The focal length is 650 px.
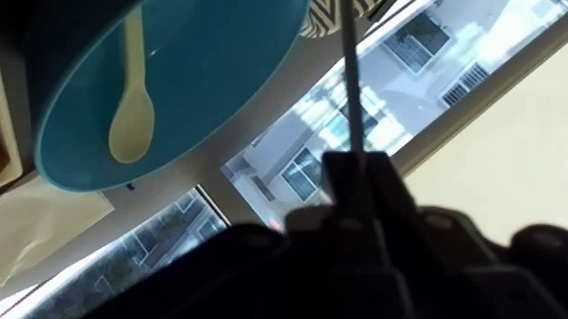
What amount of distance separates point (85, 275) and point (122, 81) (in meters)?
0.846

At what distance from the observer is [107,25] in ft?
0.846

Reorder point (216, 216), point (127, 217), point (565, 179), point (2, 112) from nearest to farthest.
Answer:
point (2, 112)
point (127, 217)
point (565, 179)
point (216, 216)

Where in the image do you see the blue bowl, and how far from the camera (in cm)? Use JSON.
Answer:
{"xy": [221, 29], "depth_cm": 40.5}

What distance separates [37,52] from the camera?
0.961ft

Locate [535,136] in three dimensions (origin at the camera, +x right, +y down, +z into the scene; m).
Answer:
(0.392, -0.037, 1.060)

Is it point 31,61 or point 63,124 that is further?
point 63,124

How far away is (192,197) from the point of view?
1169mm

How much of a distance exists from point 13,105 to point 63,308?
2.799 feet

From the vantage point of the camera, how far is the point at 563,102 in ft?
3.545

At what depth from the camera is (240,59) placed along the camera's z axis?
1.344 ft

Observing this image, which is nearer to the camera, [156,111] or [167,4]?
[167,4]

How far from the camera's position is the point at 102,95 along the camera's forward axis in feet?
1.260

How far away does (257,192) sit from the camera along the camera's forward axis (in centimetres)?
115.6

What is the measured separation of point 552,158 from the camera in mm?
1050

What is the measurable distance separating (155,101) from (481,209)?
0.727 metres

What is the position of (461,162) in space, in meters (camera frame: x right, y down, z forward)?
(0.274, 0.004, 1.045)

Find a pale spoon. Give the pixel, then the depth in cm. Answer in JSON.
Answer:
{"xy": [133, 126], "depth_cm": 38.3}

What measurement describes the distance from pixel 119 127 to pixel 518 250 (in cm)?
28.8
